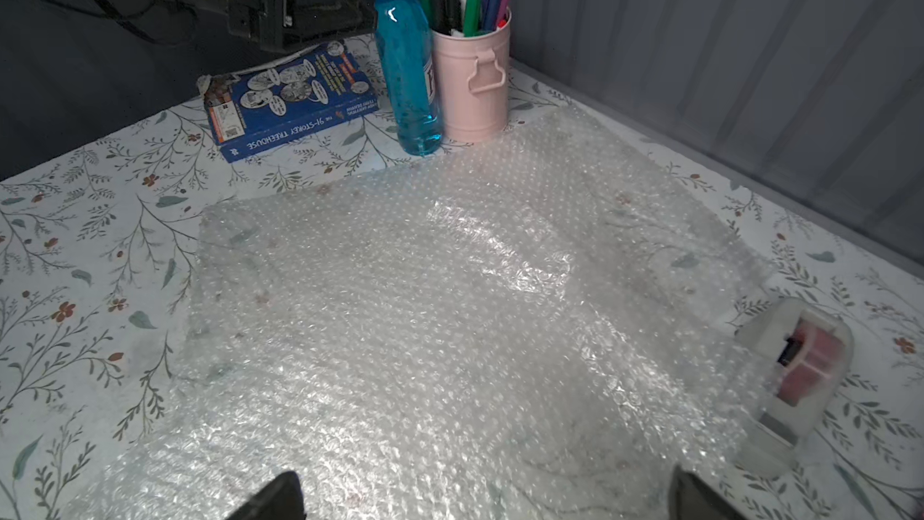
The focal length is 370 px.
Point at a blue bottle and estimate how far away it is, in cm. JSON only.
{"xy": [402, 35], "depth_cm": 34.2}
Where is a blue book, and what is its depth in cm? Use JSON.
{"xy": [281, 101], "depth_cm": 45.9}
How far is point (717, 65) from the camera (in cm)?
39.9
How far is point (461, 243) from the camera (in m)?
0.374
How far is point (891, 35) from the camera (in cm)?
30.3
